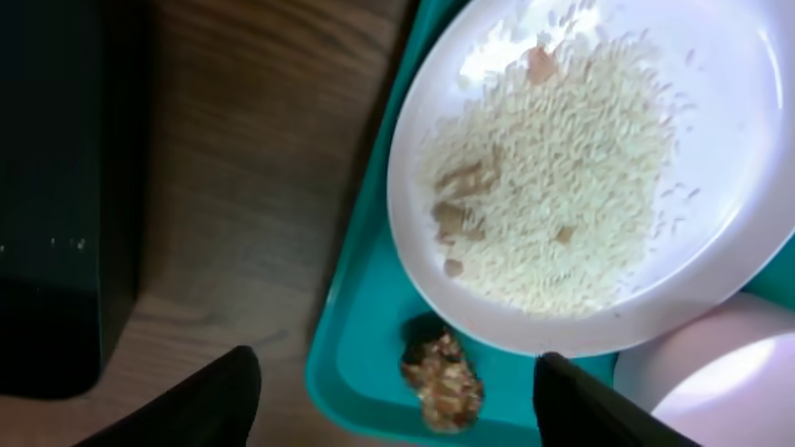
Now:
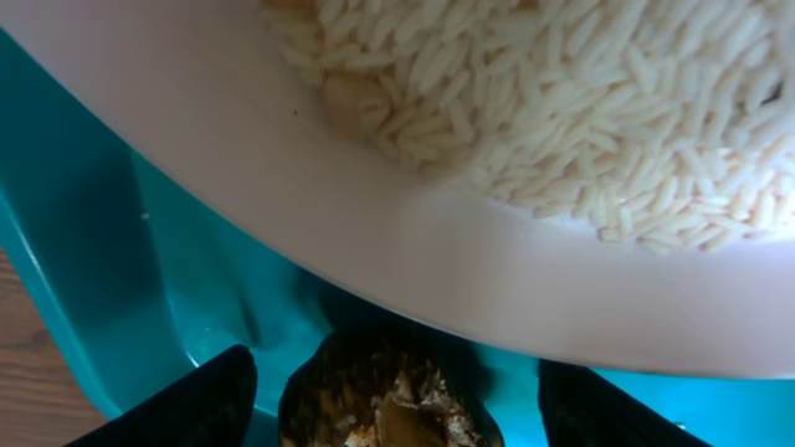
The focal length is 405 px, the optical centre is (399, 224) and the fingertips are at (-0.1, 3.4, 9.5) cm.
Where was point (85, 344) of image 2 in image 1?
[323, 347]
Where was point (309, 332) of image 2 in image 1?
[394, 360]
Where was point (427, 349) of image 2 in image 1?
[451, 334]
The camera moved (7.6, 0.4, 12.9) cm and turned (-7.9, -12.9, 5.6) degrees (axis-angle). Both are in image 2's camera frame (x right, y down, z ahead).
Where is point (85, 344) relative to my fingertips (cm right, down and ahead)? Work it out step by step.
In image 1: (323, 347)
Lens distortion: small
With the camera's turn undone = (323, 347) rotated by (7.9, 12.9, -5.6) degrees = (425, 289)
Shift in x = 425 - 85 = 340 px
Pixels from centre = 425 - 399 = 26 px
Depth = (focal length × move right - pixels from centre × move ahead) / shift = (405 × 7.6 - 26 × 12.9) / 340 = (3078 - 335.4) / 340 = 2742.6 / 340 = 8.1 cm
Right of the camera ≈ -6.4 cm
Down from the camera ≈ 2.4 cm
From the fingertips = (right, down, depth) - fingertips = (-6.4, 2.4, 8.1) - (-0.1, 3.4, 9.5) = (-6.3, -1.0, -1.4) cm
Between the fingers? no
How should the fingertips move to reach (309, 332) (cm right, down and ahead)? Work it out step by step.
In image 1: (394, 360)
Lens distortion: small
With the camera's turn undone = (394, 360) rotated by (7.9, 12.9, -5.6) degrees = (496, 298)
Shift in x = 496 - 309 = 187 px
Pixels from centre = 496 - 399 = 97 px
Depth = (focal length × move right - pixels from centre × move ahead) / shift = (405 × 7.6 - 97 × 12.9) / 187 = (3078 - 1251.3) / 187 = 1826.7 / 187 = 9.8 cm
Right of the camera = (x - centre x) × depth / focal length = (309 - 399) × 9.8 / 405 = -2.2 cm
Down from the camera = (y - centre y) × depth / focal length = (332 - 224) × 9.8 / 405 = 2.6 cm
From the fingertips = (right, down, depth) - fingertips = (-2.2, 2.6, 9.8) - (-0.1, 3.4, 9.5) = (-2.1, -0.8, 0.3) cm
Between the fingers? maybe
